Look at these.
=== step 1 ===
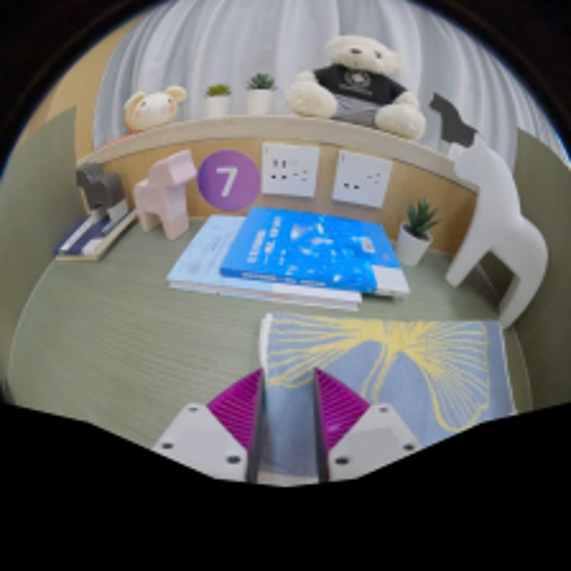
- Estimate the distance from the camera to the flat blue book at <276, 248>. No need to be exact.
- 30 cm
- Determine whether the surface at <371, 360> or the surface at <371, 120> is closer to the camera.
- the surface at <371, 360>
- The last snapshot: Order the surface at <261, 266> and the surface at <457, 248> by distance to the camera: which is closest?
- the surface at <261, 266>
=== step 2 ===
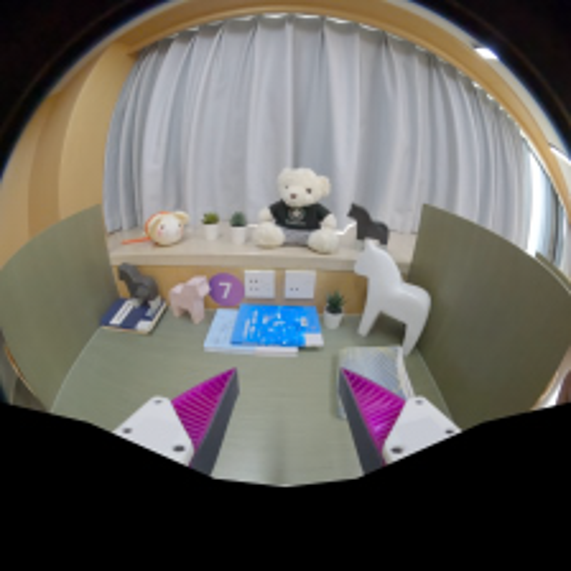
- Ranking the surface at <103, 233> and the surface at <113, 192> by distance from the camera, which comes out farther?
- the surface at <113, 192>
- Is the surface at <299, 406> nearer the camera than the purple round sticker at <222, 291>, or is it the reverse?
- the surface at <299, 406>
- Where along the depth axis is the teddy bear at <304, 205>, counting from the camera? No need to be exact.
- 62 cm
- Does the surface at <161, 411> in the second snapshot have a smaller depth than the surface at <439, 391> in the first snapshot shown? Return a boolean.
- true
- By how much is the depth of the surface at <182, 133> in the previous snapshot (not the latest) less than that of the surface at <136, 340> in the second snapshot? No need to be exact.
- 26 cm
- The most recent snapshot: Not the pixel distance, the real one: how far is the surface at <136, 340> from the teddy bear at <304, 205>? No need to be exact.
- 65 cm
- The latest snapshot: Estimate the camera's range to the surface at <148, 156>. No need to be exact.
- 73 cm
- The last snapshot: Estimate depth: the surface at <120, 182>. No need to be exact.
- 82 cm
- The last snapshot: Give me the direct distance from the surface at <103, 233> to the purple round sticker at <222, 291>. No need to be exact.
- 51 cm
